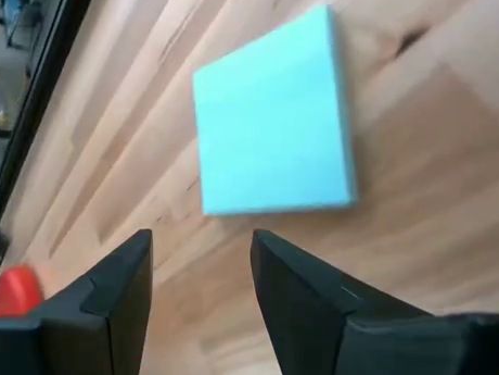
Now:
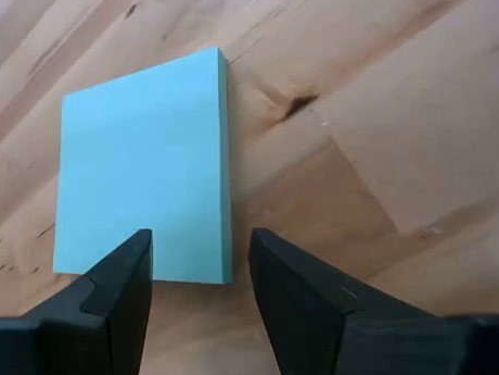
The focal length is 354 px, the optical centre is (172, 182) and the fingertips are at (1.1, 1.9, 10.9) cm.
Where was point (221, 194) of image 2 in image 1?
[340, 132]
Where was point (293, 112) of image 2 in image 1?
[404, 48]
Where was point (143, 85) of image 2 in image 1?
[263, 49]
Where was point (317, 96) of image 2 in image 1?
[427, 28]
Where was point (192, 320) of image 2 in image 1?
[331, 237]
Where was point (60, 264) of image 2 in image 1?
[208, 208]
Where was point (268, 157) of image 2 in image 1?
[384, 91]
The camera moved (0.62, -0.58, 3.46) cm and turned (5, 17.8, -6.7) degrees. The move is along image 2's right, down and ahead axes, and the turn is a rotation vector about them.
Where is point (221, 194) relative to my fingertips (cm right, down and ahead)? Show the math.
Match in image 1: (340, 132)
Lens distortion: small
Without the rotation = (340, 132) rotated by (-5, -17.8, 6.7) degrees = (221, 178)
Disparity in y = 178 − 194 = -16 px
Pixels from centre = 178 − 182 = -4 px
Depth = (focal length × move down − pixels from centre × move ahead) / disparity = (354 × (-0.58) − (-4) × 3.46) / (-16) = (-205.32 − (-13.84)) / (-16) = -191.48 / (-16) = 12.0 cm
Right of the camera = (x − centre x) × depth / focal length = (221 − 172) × 12.0 / 354 = 1.7 cm
Down from the camera = (y − centre y) × depth / focal length = (194 − 182) × 12.0 / 354 = 0.4 cm
From the fingertips = (right, down, depth) − fingertips = (1.7, 0.4, 12.0) − (1.1, 1.9, 10.9) = (0.6, -1.5, 1.1) cm
Would closing now pinch that exact spot? maybe
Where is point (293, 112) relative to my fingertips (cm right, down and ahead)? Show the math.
Match in image 1: (404, 48)
Lens distortion: small, but the point shifts too little to triangulate reliably
Estimated depth ≈ 10.8 cm
Right of the camera = (x − centre x) × depth / focal length = (293 − 172) × 10.8 / 354 = 3.7 cm
Down from the camera = (y − centre y) × depth / focal length = (112 − 182) × 10.8 / 354 = -2.1 cm
From the fingertips = (right, down, depth) − fingertips = (3.7, -2.1, 10.8) − (1.1, 1.9, 10.9) = (2.6, -4.0, -0.1) cm
Would closing now pinch that exact spot? no
